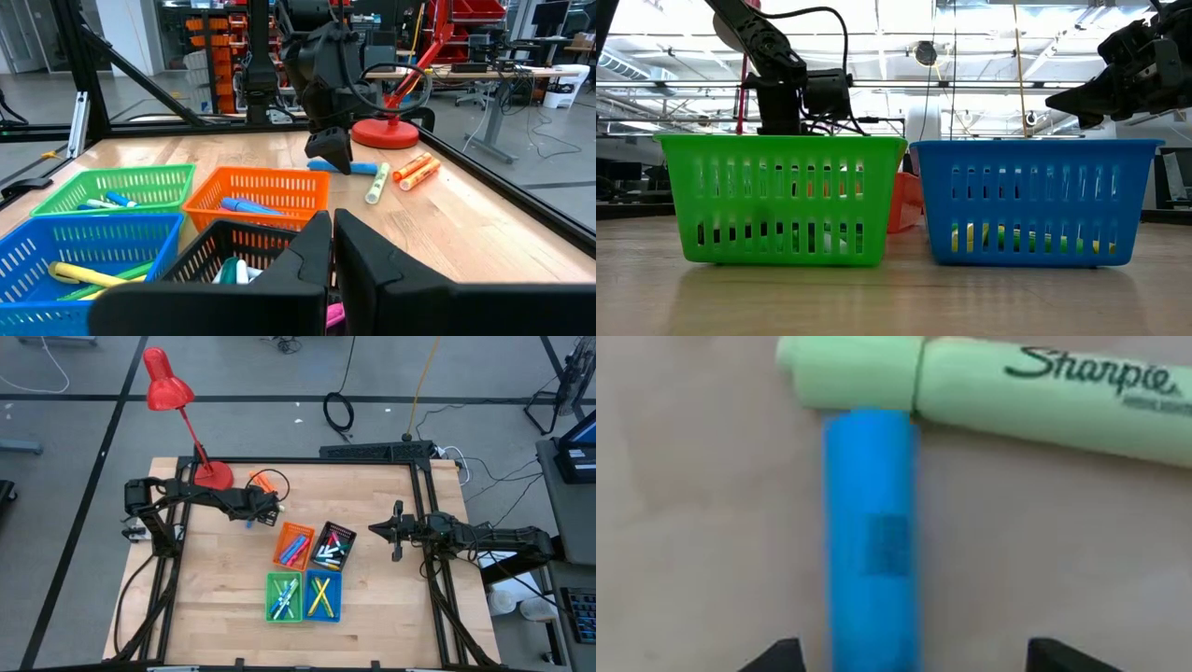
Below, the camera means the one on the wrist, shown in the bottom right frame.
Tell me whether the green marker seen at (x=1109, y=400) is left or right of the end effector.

Right

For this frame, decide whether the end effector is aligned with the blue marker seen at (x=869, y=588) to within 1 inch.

Yes

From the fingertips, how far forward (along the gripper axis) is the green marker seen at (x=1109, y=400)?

Approx. 0.7 inches

